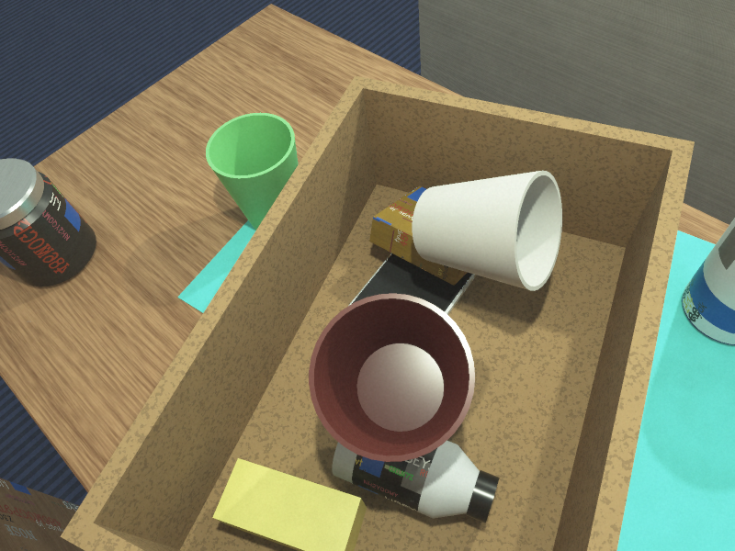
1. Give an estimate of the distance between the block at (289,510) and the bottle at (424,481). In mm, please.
around 90 mm
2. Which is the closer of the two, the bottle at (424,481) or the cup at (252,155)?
the bottle
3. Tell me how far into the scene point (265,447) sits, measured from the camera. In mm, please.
around 426 mm
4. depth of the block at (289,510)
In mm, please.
around 366 mm
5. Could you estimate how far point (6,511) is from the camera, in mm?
around 795 mm
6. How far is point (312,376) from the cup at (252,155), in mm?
around 279 mm
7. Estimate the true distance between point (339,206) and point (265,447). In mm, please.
around 206 mm
